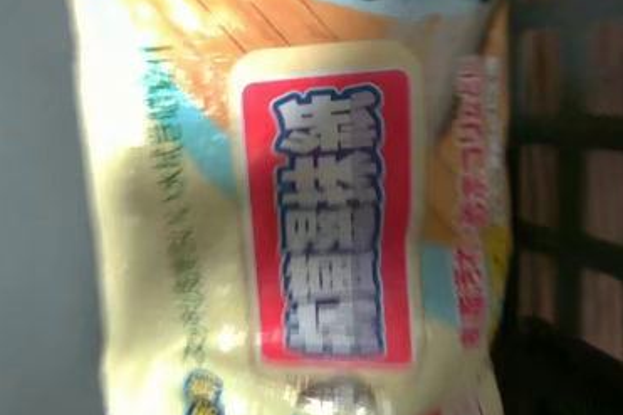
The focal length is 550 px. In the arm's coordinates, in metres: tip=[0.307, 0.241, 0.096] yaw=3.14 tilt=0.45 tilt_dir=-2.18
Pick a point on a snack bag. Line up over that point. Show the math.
Snack bag: pixel (242, 309)
Spot straight below the gripper: (187, 268)
Error right in the image ≈ 0.014 m
Error up in the image ≈ -0.011 m
Image right, in the arm's axes = (cos(yaw), sin(yaw)) = (cos(3.14), sin(3.14)) = (-1.000, 0.002)
Image up, in the arm's axes = (-sin(yaw), cos(yaw)) = (-0.002, -1.000)
Move = error right · image right + error up · image up = 0.014 · (-1.000, 0.002) + (-0.011) · (-0.002, -1.000) = (-0.014, 0.011) m
Target = tip + move = (0.307, 0.241) + (-0.014, 0.011) = (0.293, 0.252) m
Distance to move = √((-0.014)² + 0.011²) = 0.018 m
Lined up to begin with (within 0.02 m)? 0.018 < 0.02, so yes
